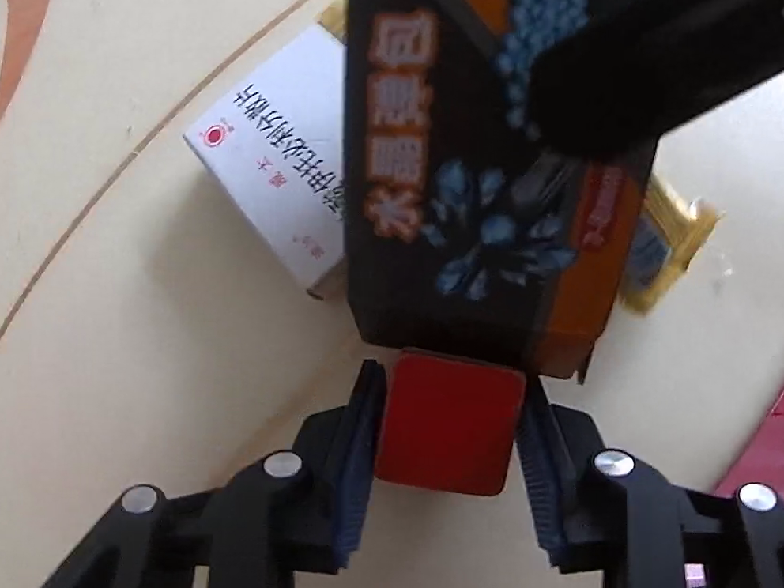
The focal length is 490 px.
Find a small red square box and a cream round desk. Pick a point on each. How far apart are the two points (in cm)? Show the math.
Small red square box: at (446, 432), depth ≈ 9.7 cm
Cream round desk: at (134, 299), depth ≈ 13.0 cm
Difference in the image plane ≈ 10.1 cm
Depth difference = 13.0 - 9.7 = 3.3 cm
Total distance = √(difference in the image plane² + depth difference²) = √(10.1² + 3.3²) = 10.6 cm
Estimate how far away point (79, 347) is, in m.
0.126
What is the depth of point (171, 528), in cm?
6.2
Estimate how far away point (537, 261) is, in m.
0.082
